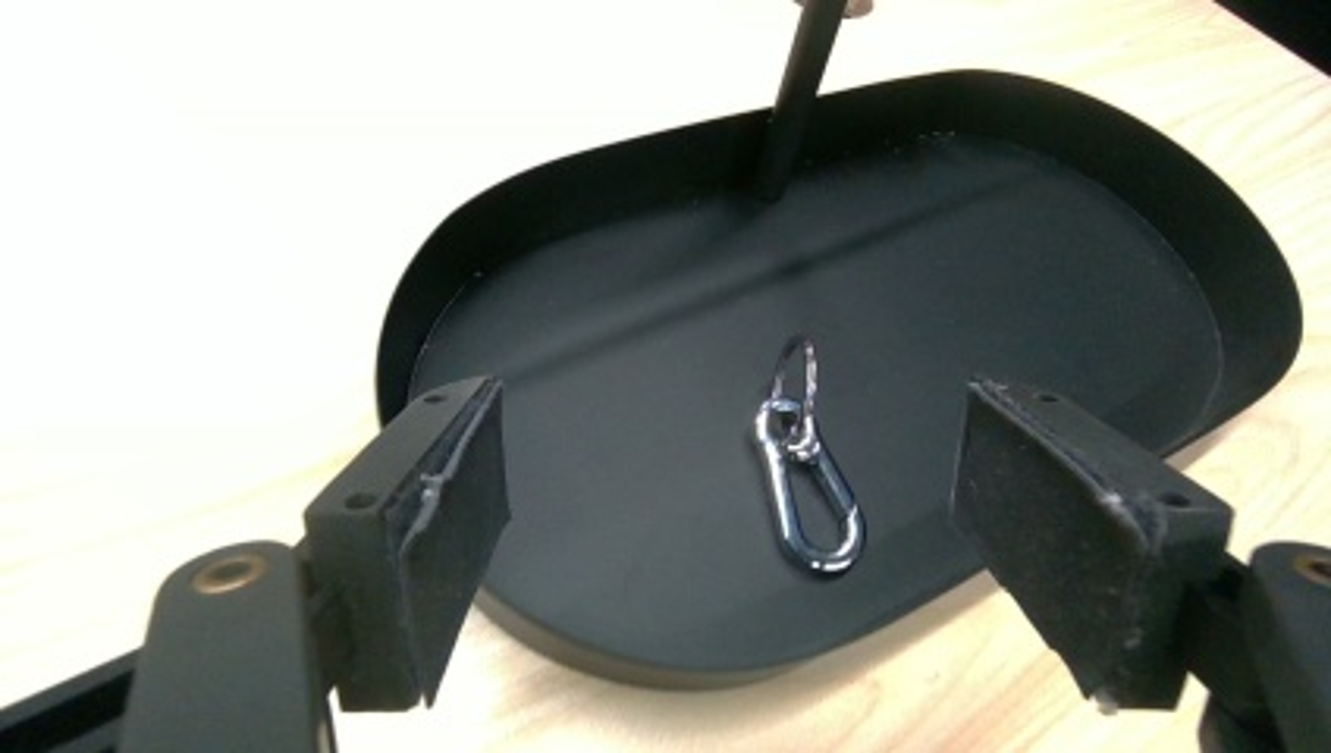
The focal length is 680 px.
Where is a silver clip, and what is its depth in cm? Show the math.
Location: (783, 425)
Opposite edges: (776, 372), (833, 571)
Size in the image = sqrt((833 - 776)**2 + (571 - 372)**2) = 207 px
Actual size ~ 5.9 cm
Depth = focal length * actual size / size in the image = 680 * 5.9 / 207 = 19.4 cm
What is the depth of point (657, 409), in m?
0.192
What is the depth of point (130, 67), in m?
0.240
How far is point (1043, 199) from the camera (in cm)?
26.9
